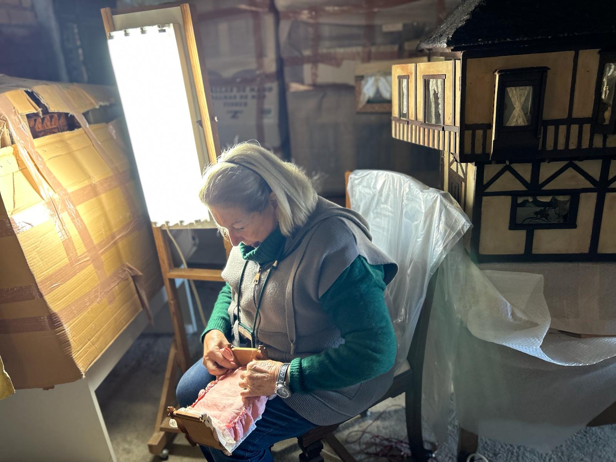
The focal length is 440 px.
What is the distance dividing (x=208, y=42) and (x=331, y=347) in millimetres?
1568

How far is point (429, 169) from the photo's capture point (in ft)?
6.55

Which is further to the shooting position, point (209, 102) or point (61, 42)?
point (61, 42)

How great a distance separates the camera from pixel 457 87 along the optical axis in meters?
1.03

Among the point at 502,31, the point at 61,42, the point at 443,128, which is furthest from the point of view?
the point at 61,42

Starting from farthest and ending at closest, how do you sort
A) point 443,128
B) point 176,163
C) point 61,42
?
point 61,42, point 176,163, point 443,128

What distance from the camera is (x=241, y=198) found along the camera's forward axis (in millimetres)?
1033

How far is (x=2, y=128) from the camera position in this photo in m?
1.18

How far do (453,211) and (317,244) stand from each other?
37 cm

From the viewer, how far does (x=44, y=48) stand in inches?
74.4

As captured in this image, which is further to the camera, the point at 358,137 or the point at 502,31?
the point at 358,137

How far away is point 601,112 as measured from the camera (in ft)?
3.27

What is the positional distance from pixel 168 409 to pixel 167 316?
1.24m

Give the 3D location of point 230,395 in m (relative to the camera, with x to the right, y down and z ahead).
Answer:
(-0.19, 0.40, 1.07)

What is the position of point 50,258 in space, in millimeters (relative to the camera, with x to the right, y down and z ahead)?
(-715, 77, 1223)

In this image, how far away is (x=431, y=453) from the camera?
146 cm

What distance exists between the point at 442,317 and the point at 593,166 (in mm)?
555

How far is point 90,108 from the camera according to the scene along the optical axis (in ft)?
5.30

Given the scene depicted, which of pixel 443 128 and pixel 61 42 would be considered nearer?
pixel 443 128

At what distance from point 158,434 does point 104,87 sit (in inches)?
54.2

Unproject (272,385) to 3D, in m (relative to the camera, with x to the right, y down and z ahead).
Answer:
(-0.08, 0.36, 1.03)

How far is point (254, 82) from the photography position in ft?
6.64

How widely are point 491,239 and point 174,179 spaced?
96cm
